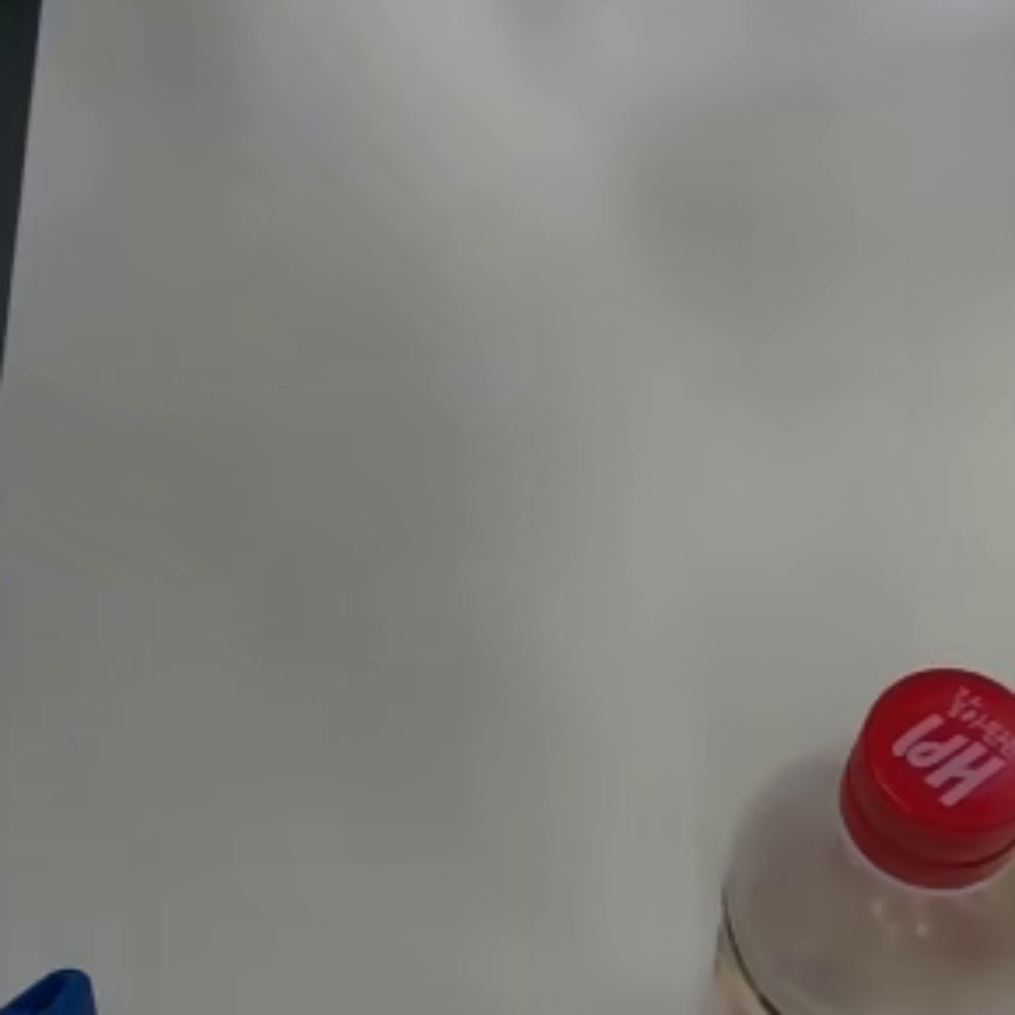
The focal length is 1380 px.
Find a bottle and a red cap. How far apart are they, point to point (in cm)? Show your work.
Bottle: pixel (862, 932), depth ≈ 24.4 cm
Red cap: pixel (939, 778), depth ≈ 21.7 cm
Gap in the image plane ≈ 3.2 cm
Depth gap = 24.4 - 21.7 = 2.7 cm
Straight-line distance = √(gap in the image plane² + depth gap²) = √(3.2² + 2.7²) = 4.2 cm
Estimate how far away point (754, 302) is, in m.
0.563
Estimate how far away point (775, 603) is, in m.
0.485
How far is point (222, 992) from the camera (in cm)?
40.9
